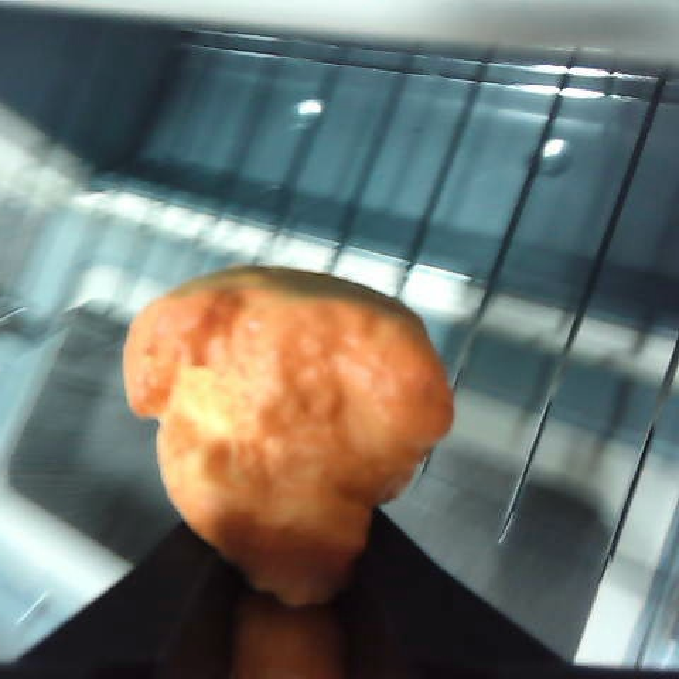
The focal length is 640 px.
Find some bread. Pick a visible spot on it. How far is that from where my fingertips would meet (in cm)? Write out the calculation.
Where the fingertips would meet: pixel (288, 490), depth ≈ 12.3 cm
Bread: pixel (294, 388), depth ≈ 8.1 cm
Forward = object depth − fingertip depth = 8.1 − 12.3 = -4.2 cm
Right of the fingertips ≈ 0.1 cm
Down from the fingertips ≈ -2.3 cm
Straight-line distance = √(forward² + right² + down²) = √((-4.2)² + 0.1² + (-2.3)²) = 4.8 cm
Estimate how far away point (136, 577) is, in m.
0.08
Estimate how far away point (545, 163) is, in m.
0.23
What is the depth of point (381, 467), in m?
0.08
